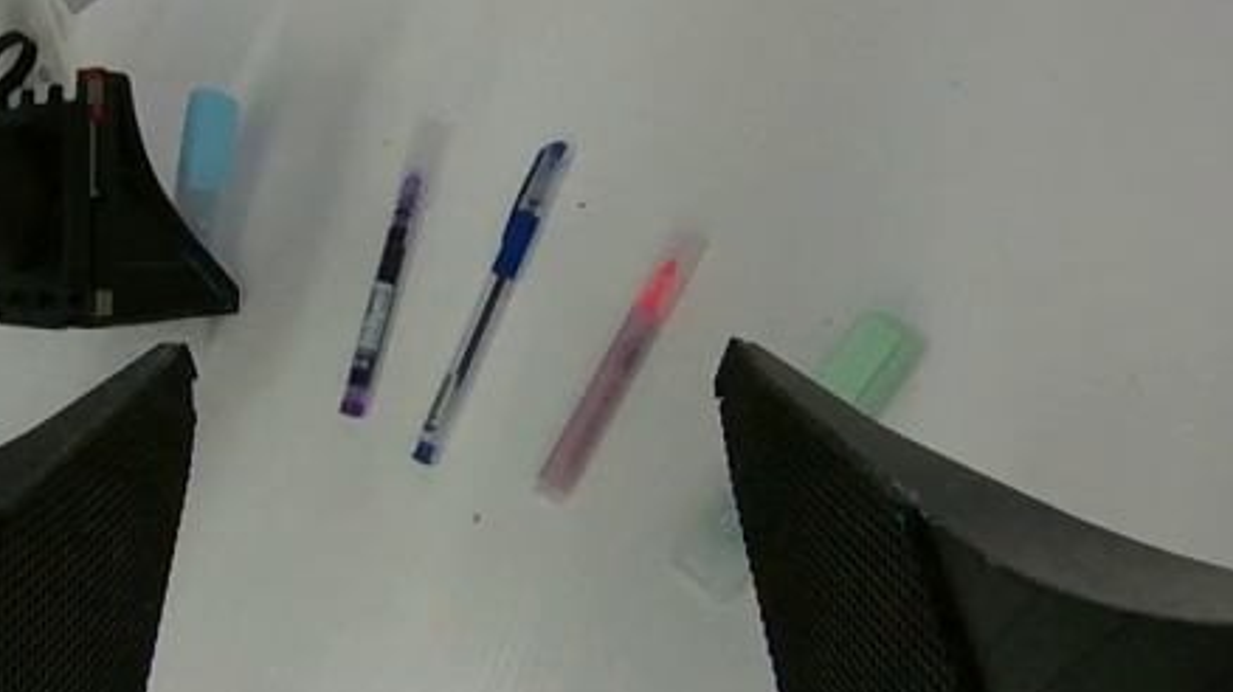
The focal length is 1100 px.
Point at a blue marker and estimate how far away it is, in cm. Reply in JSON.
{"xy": [550, 161], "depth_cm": 47.9}
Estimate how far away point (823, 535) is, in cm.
10.8
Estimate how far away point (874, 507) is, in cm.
9.5
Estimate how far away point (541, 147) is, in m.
0.489
